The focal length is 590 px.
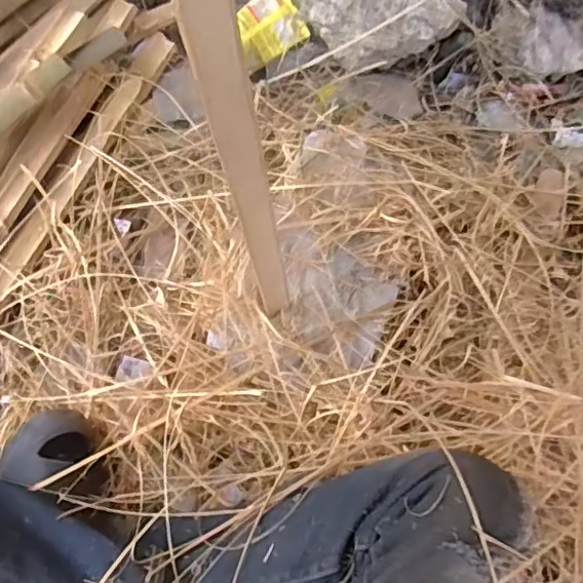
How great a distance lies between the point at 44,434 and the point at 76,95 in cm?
48.1

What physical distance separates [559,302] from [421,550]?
15.17 inches

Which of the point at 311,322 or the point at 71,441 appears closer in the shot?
the point at 71,441

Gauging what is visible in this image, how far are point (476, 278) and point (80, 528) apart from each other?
1.720ft

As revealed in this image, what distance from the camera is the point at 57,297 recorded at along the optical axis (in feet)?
2.384

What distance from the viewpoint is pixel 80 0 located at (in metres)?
0.897

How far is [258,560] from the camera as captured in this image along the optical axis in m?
0.541

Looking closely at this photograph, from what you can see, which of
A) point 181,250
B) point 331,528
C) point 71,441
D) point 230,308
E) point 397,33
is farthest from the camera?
point 397,33

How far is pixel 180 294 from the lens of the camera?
758 millimetres

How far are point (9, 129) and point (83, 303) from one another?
0.817ft

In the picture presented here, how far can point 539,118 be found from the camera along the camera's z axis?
0.993 m

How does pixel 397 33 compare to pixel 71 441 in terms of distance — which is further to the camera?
pixel 397 33

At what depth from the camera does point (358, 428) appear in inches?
25.75

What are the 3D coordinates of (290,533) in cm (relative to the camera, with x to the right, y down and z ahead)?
(-0.1, 22.7, 54.1)

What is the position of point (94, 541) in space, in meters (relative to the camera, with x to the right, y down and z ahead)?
(-0.195, 0.249, 0.555)

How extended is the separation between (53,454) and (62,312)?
7.57 inches

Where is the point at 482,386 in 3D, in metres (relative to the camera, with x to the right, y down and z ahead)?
(0.217, 0.110, 0.688)

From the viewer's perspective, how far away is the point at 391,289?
2.415ft

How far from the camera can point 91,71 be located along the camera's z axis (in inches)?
32.61

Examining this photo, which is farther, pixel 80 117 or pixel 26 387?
pixel 80 117

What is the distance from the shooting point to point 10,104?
2.447 feet

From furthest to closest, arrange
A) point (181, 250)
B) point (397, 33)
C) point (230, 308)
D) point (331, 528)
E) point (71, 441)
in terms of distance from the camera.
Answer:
point (397, 33)
point (181, 250)
point (230, 308)
point (71, 441)
point (331, 528)

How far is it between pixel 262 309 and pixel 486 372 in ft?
0.899
